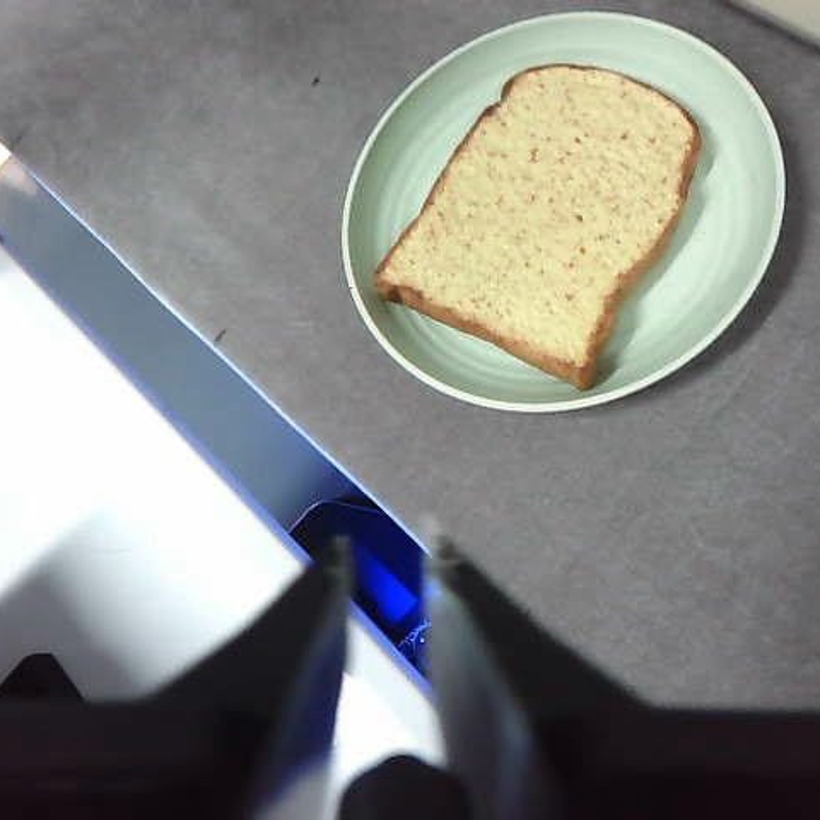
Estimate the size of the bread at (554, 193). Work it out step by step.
Actual span ≈ 14.4 cm
Edge pixels: (480, 335), (617, 74)
Apparent span = √((617 − 480)² + (335 − 74)²) = 295 px
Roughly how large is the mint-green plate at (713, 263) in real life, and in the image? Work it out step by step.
Actual span ≈ 19.8 cm
Edge pixels: (361, 313), (766, 110)
Apparent span = √((766 − 361)² + (313 − 110)²) = 453 px
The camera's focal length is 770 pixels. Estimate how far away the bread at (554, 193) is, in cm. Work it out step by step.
Depth = focal length × actual span ÷ apparent span = 770 × 14.4 ÷ 295 = 37.6 cm
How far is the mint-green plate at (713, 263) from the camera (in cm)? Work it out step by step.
Depth = focal length × actual span ÷ apparent span = 770 × 19.8 ÷ 453 = 33.7 cm
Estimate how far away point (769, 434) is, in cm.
32.6
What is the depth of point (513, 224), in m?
0.364
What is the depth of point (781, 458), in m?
0.322
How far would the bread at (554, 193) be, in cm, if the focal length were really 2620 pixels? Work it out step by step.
Depth = focal length × actual span ÷ apparent span = 2620 × 14.4 ÷ 295 = 127.9 cm
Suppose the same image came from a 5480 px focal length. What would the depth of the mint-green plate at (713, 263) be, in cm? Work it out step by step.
Depth = focal length × actual span ÷ apparent span = 5480 × 19.8 ÷ 453 = 239.5 cm
